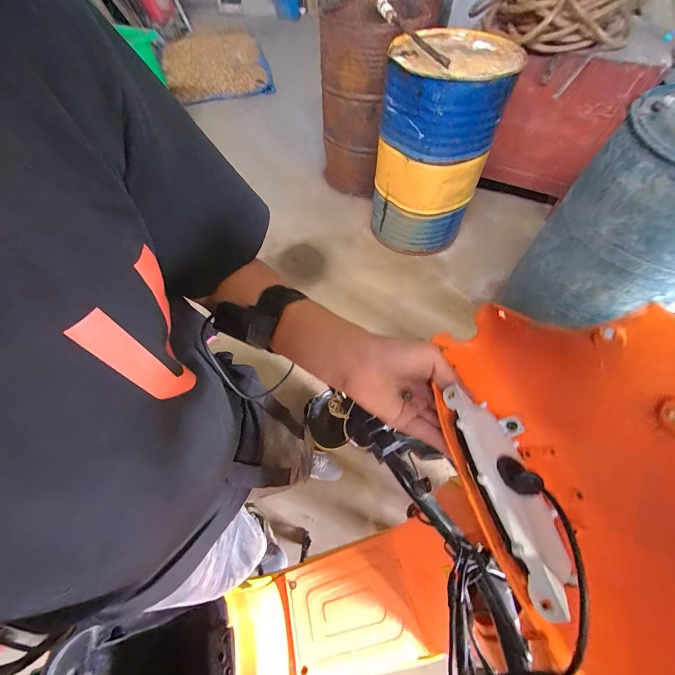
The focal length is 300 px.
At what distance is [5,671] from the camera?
0.50 meters

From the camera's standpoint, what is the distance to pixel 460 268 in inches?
71.08

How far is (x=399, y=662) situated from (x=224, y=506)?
2.435 feet

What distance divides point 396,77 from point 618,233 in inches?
41.05

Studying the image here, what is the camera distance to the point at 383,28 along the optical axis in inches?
51.37

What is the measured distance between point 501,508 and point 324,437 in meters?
1.12

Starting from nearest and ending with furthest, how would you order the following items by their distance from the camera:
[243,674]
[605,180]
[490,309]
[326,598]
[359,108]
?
1. [490,309]
2. [243,674]
3. [326,598]
4. [605,180]
5. [359,108]

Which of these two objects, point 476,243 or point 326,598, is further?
point 476,243

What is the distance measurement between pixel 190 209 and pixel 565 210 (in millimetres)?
1457

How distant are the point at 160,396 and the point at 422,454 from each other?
11.86 inches

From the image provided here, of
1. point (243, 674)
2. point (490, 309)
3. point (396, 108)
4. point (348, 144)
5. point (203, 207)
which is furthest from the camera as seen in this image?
point (348, 144)

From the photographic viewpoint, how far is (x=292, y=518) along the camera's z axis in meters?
1.17

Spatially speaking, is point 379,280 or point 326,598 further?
point 379,280

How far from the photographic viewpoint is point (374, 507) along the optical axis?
1183mm

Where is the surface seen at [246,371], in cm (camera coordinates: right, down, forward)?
(-16.3, 6.1, 54.4)

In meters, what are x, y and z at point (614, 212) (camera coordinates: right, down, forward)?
(0.898, -0.406, 0.984)

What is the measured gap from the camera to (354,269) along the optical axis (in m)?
2.02

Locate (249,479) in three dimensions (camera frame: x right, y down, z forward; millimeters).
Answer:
(-136, 219, 468)

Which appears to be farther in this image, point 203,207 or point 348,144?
point 348,144

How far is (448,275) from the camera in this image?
5.875 ft

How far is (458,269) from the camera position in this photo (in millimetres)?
1802

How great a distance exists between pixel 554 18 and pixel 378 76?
2.443ft

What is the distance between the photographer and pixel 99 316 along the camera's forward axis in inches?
7.46
